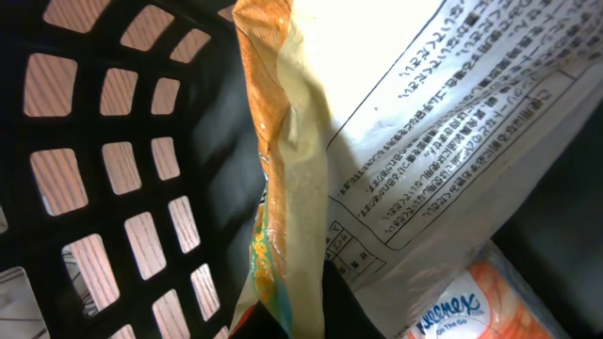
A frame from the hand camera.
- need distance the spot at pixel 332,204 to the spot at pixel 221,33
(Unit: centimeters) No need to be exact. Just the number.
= 8
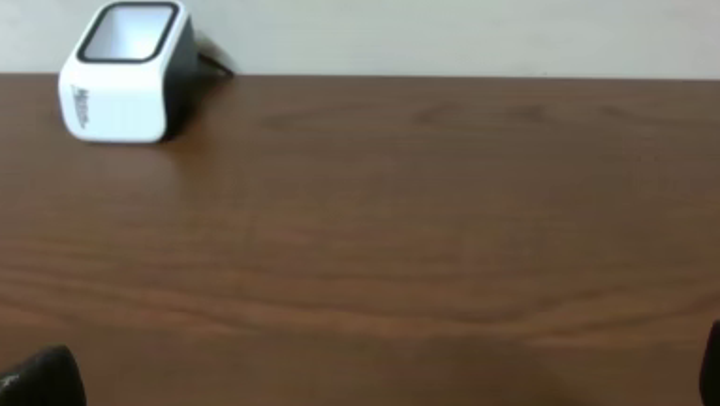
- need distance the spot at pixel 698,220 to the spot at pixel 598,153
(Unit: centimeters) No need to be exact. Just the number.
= 10
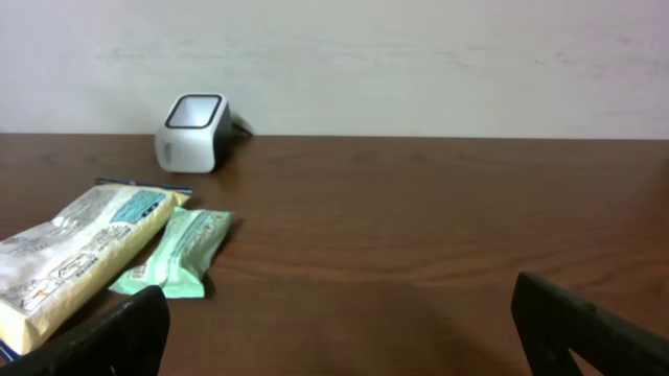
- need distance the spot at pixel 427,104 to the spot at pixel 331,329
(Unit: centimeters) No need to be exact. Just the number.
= 41
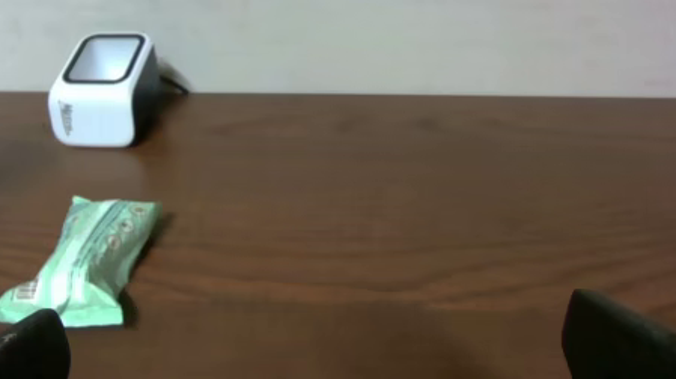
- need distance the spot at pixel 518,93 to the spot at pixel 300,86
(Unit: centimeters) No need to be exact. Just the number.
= 26
